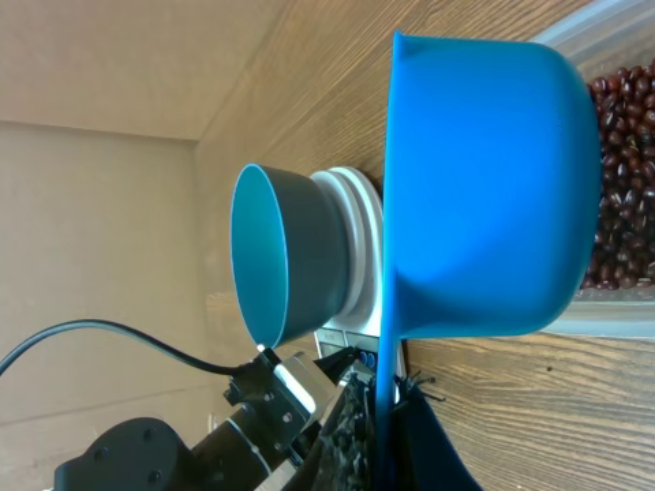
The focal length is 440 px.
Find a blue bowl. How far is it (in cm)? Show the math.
Location: (291, 253)
Opposite edges: (289, 172), (289, 340)
Size in the image = 340 - 172 = 168 px
True size: about 13.7 cm
Distance from the camera = focal length * true size / size in the image = 440 * 13.7 / 168 = 35.9 cm
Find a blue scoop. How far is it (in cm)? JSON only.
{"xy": [494, 177], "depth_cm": 9.4}
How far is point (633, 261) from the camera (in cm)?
18.3
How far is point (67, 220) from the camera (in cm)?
95.6
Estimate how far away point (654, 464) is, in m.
0.22
